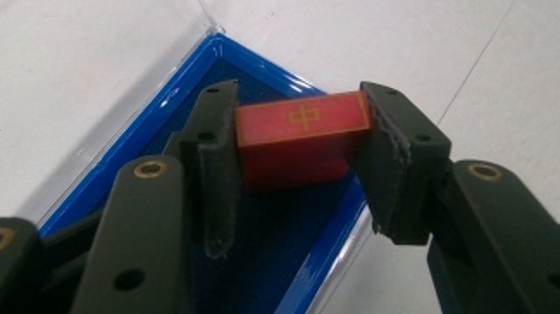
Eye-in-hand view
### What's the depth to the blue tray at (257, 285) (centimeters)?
Roughly 11.3 cm.

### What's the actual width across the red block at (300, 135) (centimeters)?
Roughly 3.4 cm.

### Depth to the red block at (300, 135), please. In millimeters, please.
Roughly 97 mm.

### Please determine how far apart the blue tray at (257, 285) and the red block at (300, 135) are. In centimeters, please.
Roughly 4.9 cm.

